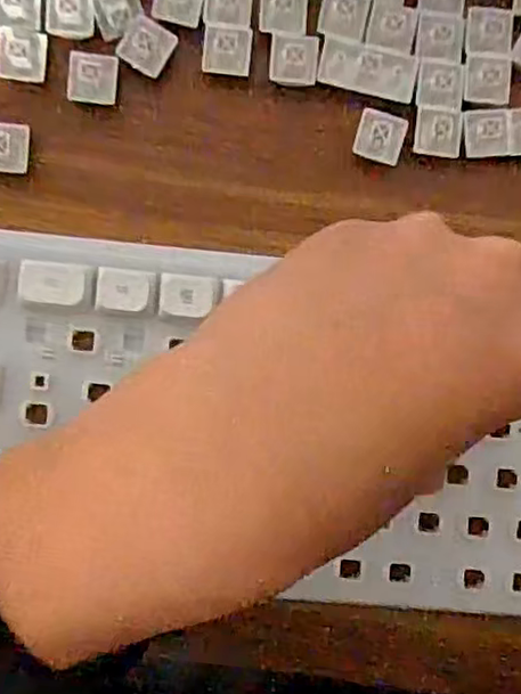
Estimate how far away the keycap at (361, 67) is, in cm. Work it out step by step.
Edges: (319, 59), (416, 81)
Actual size ≈ 3.7 cm
Apparent size = √((416 - 319)² + (81 - 59)²) = 99 px
Focal length ≈ 720 px
Distance = focal length × actual size / apparent size = 720 × 3.7 / 99 = 26.9 cm
